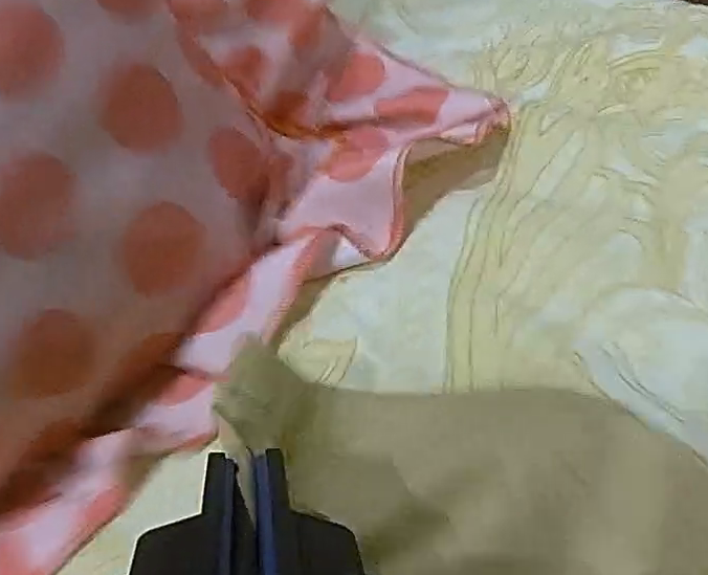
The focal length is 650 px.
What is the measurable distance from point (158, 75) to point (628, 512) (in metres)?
0.163

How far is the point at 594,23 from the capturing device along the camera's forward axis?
0.690 ft

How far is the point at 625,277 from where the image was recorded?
14.6 cm

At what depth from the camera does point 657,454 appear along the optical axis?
116 millimetres

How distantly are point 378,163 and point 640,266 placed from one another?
8.0 centimetres

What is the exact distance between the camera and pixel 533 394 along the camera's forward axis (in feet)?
0.443

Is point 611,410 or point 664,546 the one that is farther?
point 611,410

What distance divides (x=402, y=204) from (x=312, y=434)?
71 millimetres

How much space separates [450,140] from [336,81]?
57mm

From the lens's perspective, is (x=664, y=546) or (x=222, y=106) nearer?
(x=664, y=546)

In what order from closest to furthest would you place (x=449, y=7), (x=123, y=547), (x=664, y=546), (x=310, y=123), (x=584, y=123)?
(x=664, y=546) < (x=123, y=547) < (x=584, y=123) < (x=310, y=123) < (x=449, y=7)

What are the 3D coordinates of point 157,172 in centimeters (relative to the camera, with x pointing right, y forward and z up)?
(-5.4, 17.2, 3.3)

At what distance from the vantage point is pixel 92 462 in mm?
165

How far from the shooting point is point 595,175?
169 mm

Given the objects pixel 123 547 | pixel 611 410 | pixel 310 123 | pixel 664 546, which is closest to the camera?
pixel 664 546

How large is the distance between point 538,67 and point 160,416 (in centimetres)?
16.6

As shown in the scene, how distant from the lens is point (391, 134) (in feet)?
0.651

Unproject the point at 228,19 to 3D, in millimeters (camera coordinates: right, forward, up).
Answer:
(-41, 211, 95)

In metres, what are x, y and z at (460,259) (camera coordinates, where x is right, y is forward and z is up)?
(0.028, 0.168, 0.007)

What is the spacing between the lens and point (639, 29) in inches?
7.82

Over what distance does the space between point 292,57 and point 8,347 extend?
13.7 centimetres

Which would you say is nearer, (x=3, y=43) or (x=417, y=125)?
(x=3, y=43)

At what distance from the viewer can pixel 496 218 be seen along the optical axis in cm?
17.2
